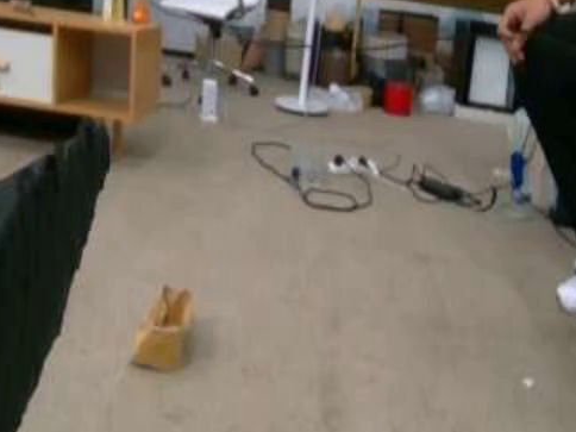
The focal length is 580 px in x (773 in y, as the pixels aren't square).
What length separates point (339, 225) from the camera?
1.888 m

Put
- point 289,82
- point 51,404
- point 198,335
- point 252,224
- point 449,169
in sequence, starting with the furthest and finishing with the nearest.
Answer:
point 289,82 → point 449,169 → point 252,224 → point 198,335 → point 51,404

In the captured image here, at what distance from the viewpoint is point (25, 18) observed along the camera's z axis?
1930mm

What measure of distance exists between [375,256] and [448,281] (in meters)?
0.212

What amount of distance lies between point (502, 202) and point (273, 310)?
1337 mm

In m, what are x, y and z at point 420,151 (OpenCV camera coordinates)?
(0.681, -0.250, 2.888)

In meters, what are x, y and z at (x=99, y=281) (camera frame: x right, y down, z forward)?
(-0.432, 0.110, 1.365)

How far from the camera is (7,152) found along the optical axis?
2028mm

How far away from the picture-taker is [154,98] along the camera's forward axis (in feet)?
7.123

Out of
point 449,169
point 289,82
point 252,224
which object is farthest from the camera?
point 289,82

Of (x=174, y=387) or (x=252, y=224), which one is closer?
(x=174, y=387)

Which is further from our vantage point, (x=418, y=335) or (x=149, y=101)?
(x=149, y=101)

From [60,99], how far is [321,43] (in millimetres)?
2279

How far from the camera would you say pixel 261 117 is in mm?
3056

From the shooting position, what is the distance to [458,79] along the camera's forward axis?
4090 mm

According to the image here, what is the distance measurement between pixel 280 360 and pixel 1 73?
1378mm

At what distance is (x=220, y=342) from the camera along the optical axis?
1.213 metres

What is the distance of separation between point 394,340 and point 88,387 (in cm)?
64.5

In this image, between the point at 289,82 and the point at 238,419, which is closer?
the point at 238,419

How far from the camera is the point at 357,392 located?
112.9 centimetres

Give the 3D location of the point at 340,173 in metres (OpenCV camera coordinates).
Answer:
(0.226, -0.138, 2.358)

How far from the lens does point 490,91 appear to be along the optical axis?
395.8 centimetres

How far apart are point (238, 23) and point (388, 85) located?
1.212 m
